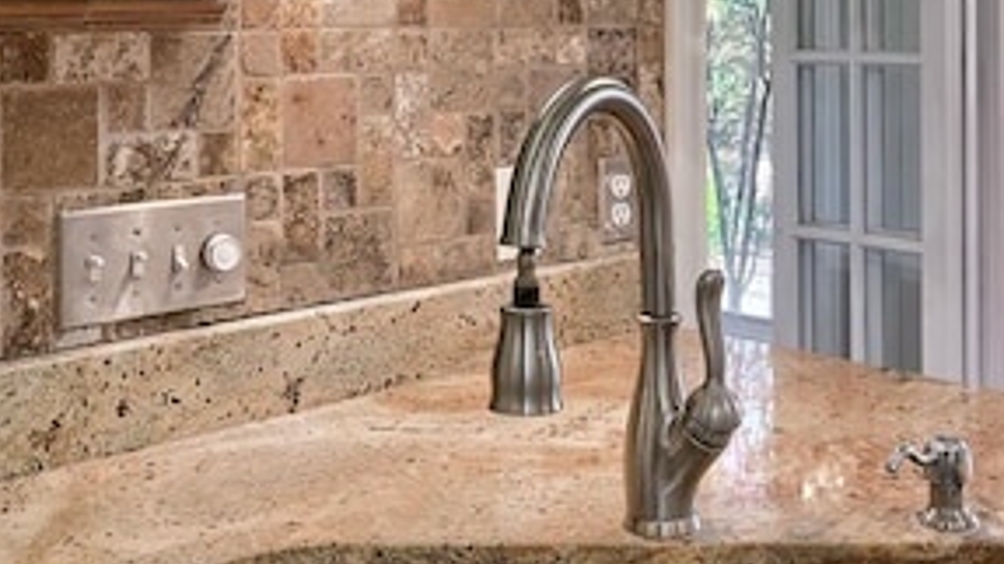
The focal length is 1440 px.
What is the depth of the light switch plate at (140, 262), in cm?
142.4
